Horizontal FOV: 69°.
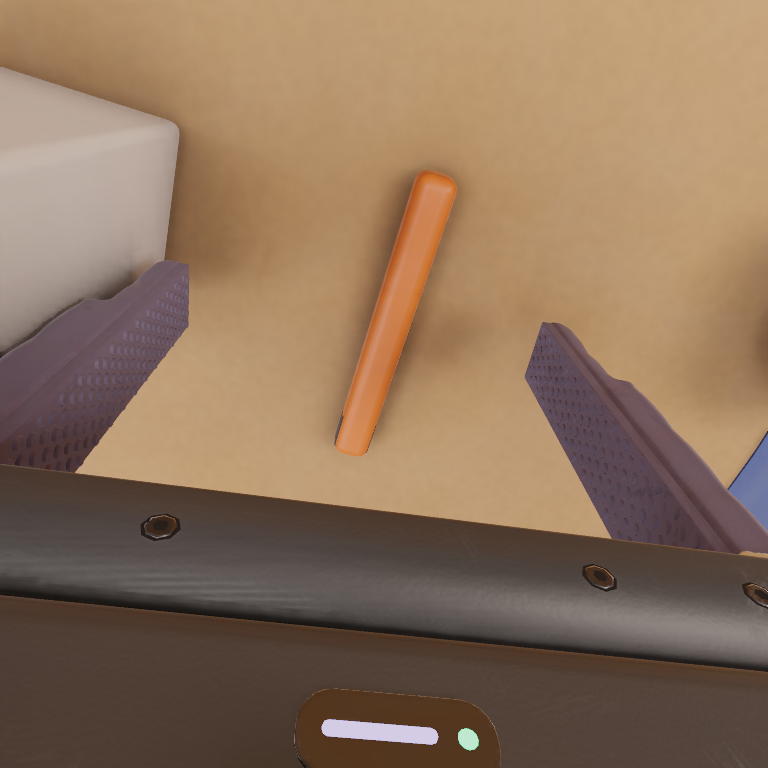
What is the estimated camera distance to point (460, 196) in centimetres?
21.9

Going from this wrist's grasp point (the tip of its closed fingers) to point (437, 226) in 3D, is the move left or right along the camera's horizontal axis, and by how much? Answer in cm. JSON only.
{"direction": "right", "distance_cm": 2.7}

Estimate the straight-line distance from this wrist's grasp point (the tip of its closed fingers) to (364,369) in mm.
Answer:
35

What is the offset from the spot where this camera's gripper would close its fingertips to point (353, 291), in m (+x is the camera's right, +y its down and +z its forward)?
(-0.006, -0.017, 0.030)

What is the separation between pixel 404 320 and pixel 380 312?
10mm

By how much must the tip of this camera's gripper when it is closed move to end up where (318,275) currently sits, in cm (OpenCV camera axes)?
(-2.1, -2.3, 2.7)

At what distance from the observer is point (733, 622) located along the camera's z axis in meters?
0.073

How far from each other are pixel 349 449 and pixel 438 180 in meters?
0.123

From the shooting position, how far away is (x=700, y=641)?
69 millimetres

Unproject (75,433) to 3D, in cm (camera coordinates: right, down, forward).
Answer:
(-6.8, 1.1, 12.2)

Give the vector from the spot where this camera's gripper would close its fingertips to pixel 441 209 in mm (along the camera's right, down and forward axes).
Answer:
(28, -42, -1)

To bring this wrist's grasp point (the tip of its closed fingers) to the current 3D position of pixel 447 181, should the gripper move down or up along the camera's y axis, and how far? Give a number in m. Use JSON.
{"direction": "up", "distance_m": 0.052}

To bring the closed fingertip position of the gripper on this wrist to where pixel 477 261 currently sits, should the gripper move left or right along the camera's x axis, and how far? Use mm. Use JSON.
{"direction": "right", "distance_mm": 46}

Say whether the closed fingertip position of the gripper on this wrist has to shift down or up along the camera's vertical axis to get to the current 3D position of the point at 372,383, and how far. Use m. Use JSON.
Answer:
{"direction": "down", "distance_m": 0.022}

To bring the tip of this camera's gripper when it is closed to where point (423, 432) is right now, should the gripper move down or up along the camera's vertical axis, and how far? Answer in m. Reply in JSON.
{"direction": "down", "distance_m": 0.046}

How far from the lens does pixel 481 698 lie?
56 millimetres

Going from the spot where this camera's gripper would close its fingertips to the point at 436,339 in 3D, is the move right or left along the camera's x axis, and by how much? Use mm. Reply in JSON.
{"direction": "right", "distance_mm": 30}

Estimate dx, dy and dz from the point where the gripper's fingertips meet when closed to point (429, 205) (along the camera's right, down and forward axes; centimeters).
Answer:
(2.3, -4.3, -0.2)

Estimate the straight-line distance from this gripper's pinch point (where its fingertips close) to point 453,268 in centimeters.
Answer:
5.1
